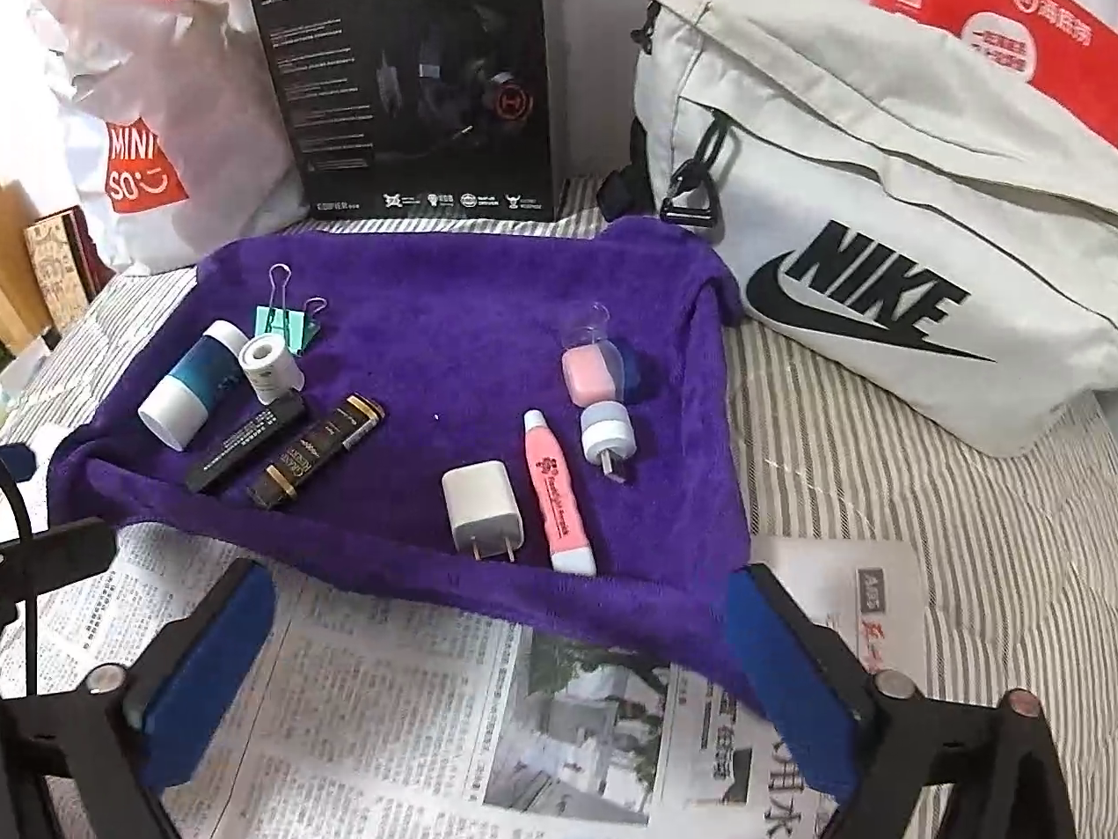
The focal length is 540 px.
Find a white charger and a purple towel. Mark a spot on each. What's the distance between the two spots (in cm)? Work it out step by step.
White charger: pixel (486, 521), depth ≈ 20.2 cm
Purple towel: pixel (442, 327), depth ≈ 31.5 cm
Difference in the image plane ≈ 9.6 cm
Depth difference = 31.5 − 20.2 = 11.3 cm
Distance = √(difference in the image plane² + depth difference²) = √(9.6² + 11.3²) = 14.8 cm
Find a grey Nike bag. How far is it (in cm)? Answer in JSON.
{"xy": [902, 208], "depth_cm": 19.4}
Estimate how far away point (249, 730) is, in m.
0.178
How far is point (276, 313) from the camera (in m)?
0.314
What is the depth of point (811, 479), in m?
0.232
